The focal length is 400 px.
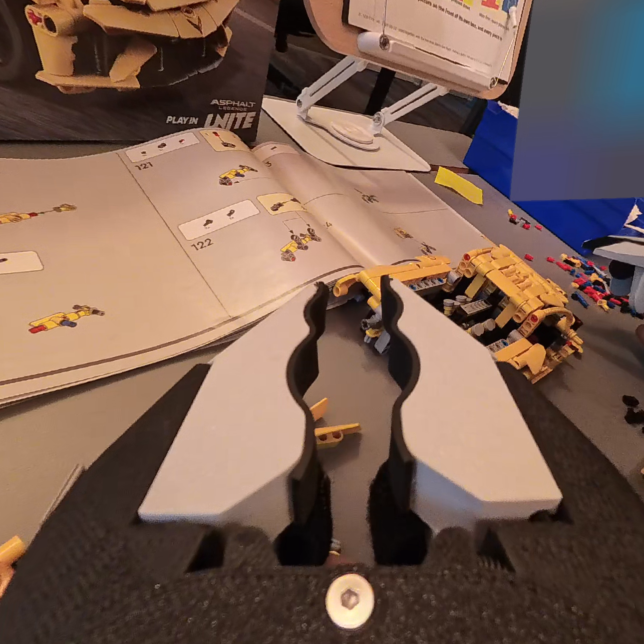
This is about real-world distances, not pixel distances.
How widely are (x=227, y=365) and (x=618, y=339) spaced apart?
1.552 ft

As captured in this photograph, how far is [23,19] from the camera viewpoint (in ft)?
0.872

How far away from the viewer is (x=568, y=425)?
7.4 centimetres

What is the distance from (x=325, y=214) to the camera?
340 mm

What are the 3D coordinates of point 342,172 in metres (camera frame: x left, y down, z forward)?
(-0.028, -0.171, 0.463)

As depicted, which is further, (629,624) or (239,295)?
(239,295)

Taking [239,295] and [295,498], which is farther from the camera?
[239,295]

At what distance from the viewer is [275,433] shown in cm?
7.8

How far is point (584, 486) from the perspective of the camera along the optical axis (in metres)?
0.063

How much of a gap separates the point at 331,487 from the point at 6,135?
1.050 ft

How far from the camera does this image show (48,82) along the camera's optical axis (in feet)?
0.967

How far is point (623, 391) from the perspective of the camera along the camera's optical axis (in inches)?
13.52

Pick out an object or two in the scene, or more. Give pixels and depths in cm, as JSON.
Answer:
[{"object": "desk", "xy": [10, 465], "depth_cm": 16.7}, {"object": "booklet", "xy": [62, 257], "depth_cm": 24.4}]

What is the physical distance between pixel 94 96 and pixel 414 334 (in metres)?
0.333

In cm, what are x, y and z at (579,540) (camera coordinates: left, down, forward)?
(-3.9, 3.3, 5.6)

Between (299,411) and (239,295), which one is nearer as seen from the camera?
(299,411)

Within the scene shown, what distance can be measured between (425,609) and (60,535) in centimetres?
5.4

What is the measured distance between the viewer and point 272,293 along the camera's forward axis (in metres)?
0.253
